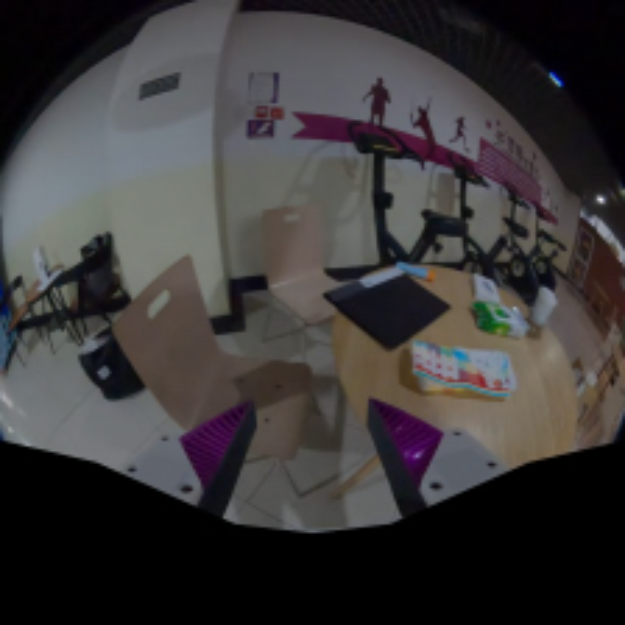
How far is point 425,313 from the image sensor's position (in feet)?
2.04

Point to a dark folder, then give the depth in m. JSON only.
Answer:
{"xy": [386, 305], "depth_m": 0.633}

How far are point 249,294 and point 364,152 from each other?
1.45 metres

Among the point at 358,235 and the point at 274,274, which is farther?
the point at 358,235

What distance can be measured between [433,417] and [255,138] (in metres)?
1.89

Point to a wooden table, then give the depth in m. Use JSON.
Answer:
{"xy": [369, 364], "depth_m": 0.479}

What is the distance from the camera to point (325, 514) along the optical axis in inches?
28.90

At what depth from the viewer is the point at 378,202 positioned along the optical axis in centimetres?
152.7

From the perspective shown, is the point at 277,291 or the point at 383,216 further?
the point at 383,216

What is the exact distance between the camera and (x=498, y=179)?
2.16 m

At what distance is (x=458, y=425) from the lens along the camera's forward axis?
35.7 cm

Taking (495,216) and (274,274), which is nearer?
(274,274)

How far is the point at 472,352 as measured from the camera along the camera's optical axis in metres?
0.48

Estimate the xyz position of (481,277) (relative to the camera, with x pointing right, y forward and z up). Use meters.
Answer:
(0.678, 0.805, 0.137)

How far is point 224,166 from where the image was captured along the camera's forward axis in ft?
4.82

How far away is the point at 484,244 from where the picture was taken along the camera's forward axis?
2724 mm

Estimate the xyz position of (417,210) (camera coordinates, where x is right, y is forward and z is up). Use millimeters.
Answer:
(1065, 2183, 1030)

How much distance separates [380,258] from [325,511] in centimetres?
158.8

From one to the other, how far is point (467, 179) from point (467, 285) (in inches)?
67.47
